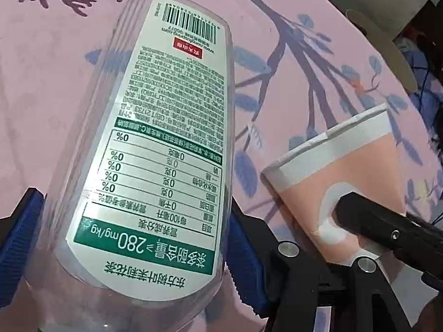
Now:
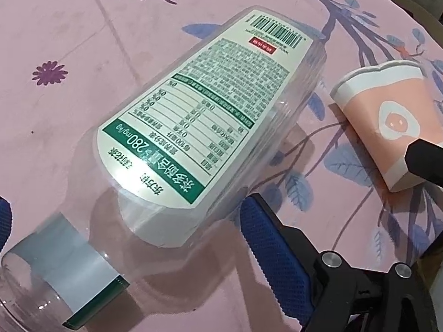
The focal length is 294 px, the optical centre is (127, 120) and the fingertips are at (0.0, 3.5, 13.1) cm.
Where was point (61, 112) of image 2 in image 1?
out of view
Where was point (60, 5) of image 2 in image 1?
out of view
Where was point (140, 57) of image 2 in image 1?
[22, 102]
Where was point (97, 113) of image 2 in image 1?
out of view
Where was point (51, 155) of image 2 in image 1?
out of view
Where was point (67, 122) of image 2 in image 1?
out of view
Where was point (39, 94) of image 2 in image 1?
out of view
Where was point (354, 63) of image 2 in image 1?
[303, 109]
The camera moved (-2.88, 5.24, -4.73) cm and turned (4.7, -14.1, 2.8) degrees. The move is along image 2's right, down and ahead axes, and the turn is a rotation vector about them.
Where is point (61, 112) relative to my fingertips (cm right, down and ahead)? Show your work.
Same point in image 1: out of view, so can't triangulate
Depth ~ 18.6 cm
Right of the camera = (x - centre x) * depth / focal length = (61 - 127) * 18.6 / 294 = -4.2 cm
Down from the camera = (y - centre y) * depth / focal length = (112 - 120) * 18.6 / 294 = -0.5 cm
From the fingertips = (right, down, depth) - fingertips = (-4.2, -0.5, 18.6) - (0.0, 3.5, 13.1) = (-4.2, -4.0, 5.5) cm
Is that point where the fingertips would close? no
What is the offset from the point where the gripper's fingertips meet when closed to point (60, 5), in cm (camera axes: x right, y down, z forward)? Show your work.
Same point in image 1: out of view, so can't triangulate
Depth ~ 27.7 cm
Right of the camera ~ -6.8 cm
Down from the camera ~ -11.7 cm
From the fingertips = (right, down, depth) - fingertips = (-6.8, -11.7, 27.7) - (0.0, 3.5, 13.1) = (-6.8, -15.2, 14.6) cm
Is that point where the fingertips would close? no
